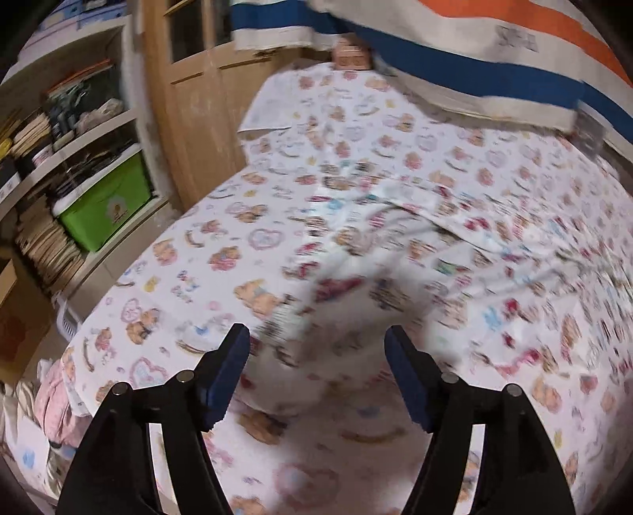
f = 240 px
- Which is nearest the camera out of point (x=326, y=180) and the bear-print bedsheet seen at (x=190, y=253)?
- The bear-print bedsheet seen at (x=190, y=253).
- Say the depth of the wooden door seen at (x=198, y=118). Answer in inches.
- Roughly 30.0 inches.
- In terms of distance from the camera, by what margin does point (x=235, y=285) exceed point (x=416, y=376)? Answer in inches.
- Roughly 4.8 inches.
